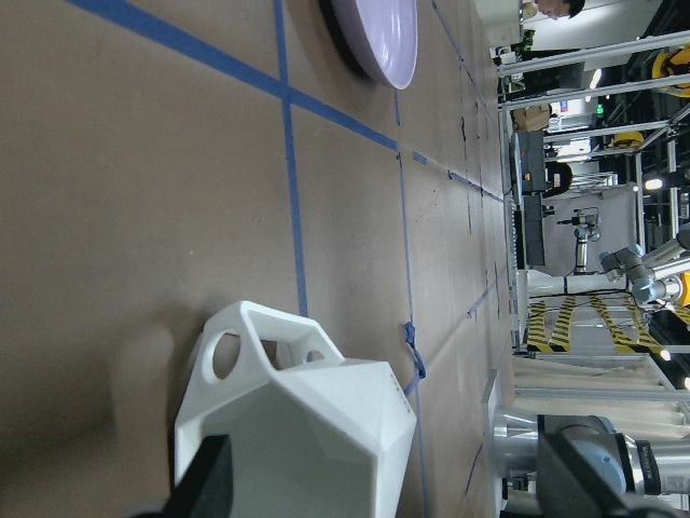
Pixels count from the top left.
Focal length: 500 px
For this photo, is the surface at (x=424, y=95) or the surface at (x=7, y=175) closer to the camera? the surface at (x=7, y=175)
Now find how far the surface at (x=7, y=175) is from the surface at (x=424, y=95). [millimeters] 562 millimetres
Taking 300 millimetres as the threshold, is the surface at (x=370, y=79) beyond it from the camera? Write 1 for yes and 0 for no. 1
What's the 3D distance the surface at (x=615, y=454) to the surface at (x=370, y=79) in millimeters? 777 millimetres
Kindly provide the distance between the surface at (x=87, y=237) and the surface at (x=356, y=194). [millimeters] 244 millimetres
Find the distance between the surface at (x=615, y=454) and the camera. [millimeters] 846 millimetres
